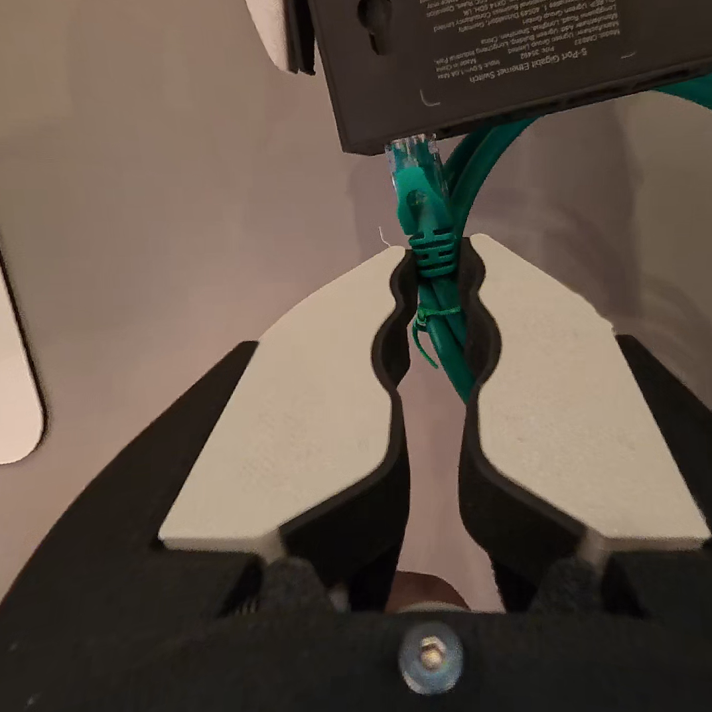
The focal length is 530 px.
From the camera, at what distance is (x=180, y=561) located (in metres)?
0.068

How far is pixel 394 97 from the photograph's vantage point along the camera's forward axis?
0.105 m

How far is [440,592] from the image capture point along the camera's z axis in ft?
0.924

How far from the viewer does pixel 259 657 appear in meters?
0.055

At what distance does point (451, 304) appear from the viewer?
0.127 m

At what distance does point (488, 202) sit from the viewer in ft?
0.750

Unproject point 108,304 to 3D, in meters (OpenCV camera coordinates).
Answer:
(-0.122, -0.032, 0.297)

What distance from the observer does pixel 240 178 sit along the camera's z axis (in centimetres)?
25.7

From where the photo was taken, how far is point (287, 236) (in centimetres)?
26.0

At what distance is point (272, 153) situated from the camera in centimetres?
24.9
